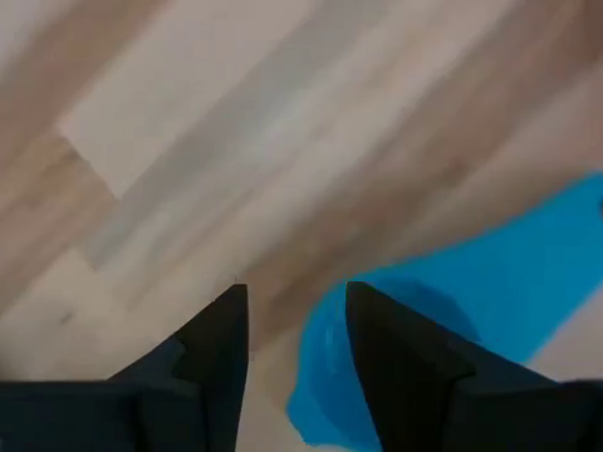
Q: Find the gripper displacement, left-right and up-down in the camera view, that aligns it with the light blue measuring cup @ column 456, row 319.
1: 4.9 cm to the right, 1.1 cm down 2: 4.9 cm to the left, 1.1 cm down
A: 1
